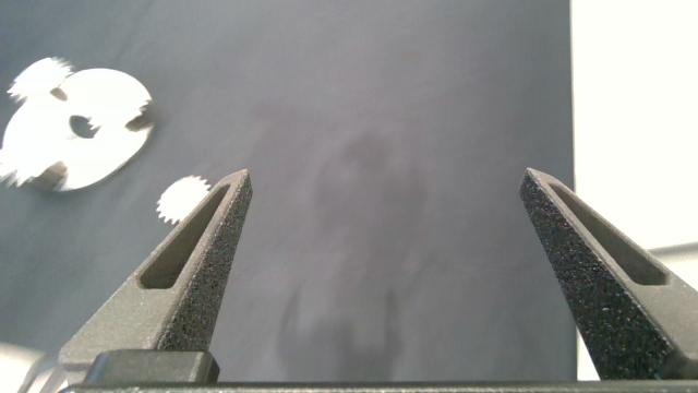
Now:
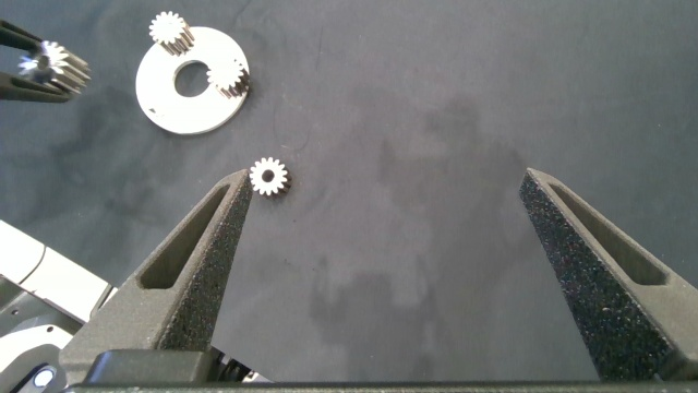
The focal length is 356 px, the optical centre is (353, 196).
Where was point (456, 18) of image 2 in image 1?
[335, 25]
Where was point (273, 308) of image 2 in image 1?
[220, 324]
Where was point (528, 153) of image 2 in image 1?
[423, 127]
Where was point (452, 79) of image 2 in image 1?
[343, 77]
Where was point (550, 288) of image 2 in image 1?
[469, 237]
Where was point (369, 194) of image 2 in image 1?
[291, 193]
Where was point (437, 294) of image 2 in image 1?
[375, 267]
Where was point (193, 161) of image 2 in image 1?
[105, 199]
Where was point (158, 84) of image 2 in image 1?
[50, 131]
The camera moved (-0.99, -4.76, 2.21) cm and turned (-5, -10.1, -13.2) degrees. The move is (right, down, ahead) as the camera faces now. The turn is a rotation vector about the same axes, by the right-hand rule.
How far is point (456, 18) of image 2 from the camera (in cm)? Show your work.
Match in image 1: (335, 25)
Lens distortion: small
With the camera's turn undone = (335, 25) rotated by (5, 10.1, 13.2) degrees = (444, -10)
Disparity in y = -10 - 18 = -28 px
Pixels from centre = -10 - 196 = -206 px
Depth = (focal length · move down - pixels from centre · move ahead) / disparity = (356 · (-4.76) - (-206) · 2.21) / (-28) = (-1694.56 - (-455.26)) / (-28) = -1239.3 / (-28) = 44.3 cm
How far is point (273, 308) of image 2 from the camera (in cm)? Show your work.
Match in image 1: (220, 324)
Lens distortion: small
With the camera's turn undone = (220, 324) rotated by (5, 10.1, 13.2) degrees = (270, 260)
Disparity in y = 260 - 308 = -48 px
Pixels from centre = 260 - 196 = 64 px
Depth = (focal length · move down - pixels from centre · move ahead) / disparity = (356 · (-4.76) - 64 · 2.21) / (-48) = (-1694.56 - 141.44) / (-48) = -1836 / (-48) = 38.2 cm
